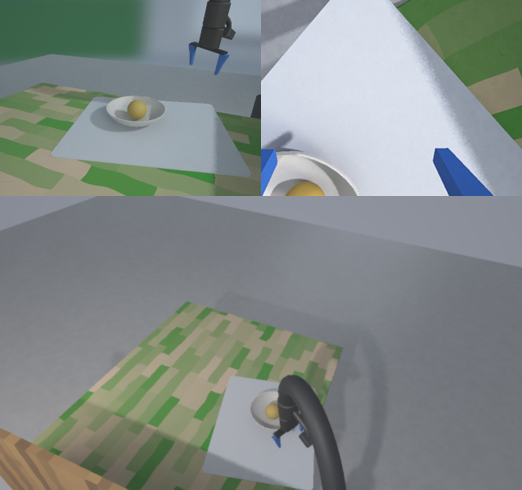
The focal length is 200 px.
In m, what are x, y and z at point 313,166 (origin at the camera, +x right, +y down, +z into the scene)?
(-0.110, 0.095, 0.273)

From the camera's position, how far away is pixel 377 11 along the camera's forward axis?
0.210 meters

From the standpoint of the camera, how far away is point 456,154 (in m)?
0.276

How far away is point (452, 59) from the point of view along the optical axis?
0.766 ft

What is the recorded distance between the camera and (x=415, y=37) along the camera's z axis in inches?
8.72

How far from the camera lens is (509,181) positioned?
292 mm

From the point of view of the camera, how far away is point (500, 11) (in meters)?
0.218

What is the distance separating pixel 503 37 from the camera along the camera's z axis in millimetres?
228

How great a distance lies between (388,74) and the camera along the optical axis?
23.4 centimetres

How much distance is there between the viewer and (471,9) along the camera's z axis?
216mm
